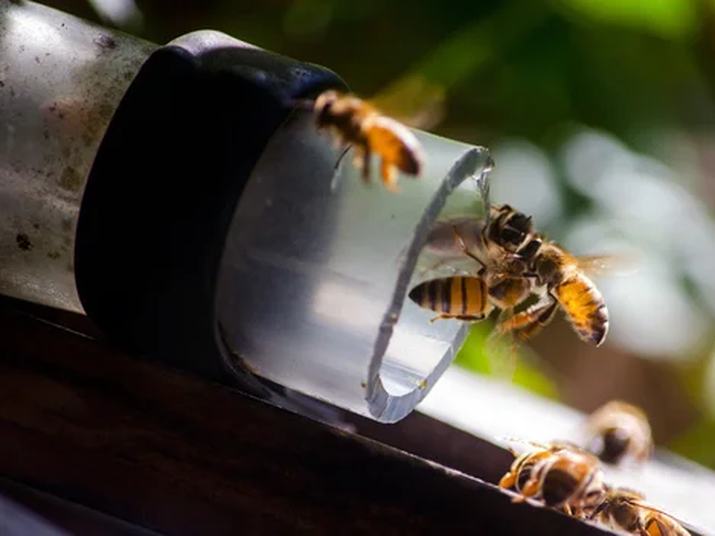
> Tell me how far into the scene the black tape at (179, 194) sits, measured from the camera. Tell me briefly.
Close to 12cm.
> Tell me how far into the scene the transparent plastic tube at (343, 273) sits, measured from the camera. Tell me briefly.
Close to 13cm.
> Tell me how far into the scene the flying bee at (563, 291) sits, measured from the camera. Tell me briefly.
Close to 17cm.
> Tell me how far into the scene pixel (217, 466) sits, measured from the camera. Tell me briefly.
Close to 12cm.
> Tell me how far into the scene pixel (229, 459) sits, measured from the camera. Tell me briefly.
Close to 12cm.
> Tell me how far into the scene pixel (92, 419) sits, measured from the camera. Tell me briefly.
Close to 13cm.
